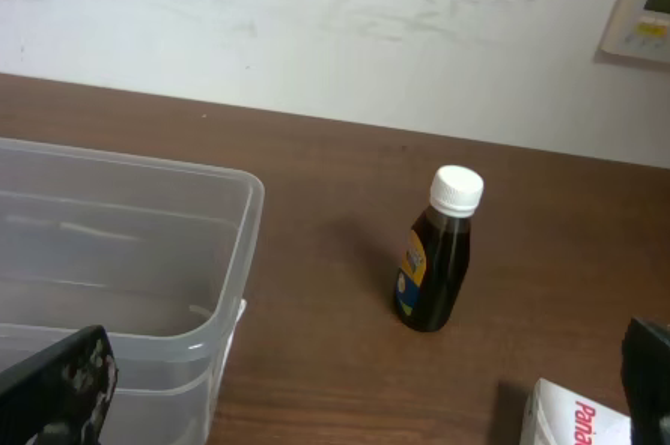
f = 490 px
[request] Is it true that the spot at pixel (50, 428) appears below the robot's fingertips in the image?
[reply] yes
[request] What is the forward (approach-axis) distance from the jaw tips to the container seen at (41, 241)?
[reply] ~17.9 cm
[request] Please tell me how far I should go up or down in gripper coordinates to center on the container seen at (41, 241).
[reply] 8.9 cm down
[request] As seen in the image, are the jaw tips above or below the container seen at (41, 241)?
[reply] below
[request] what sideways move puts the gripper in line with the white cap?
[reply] 6.5 cm right
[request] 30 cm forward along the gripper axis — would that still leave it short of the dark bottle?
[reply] no
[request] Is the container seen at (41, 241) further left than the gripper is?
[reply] yes
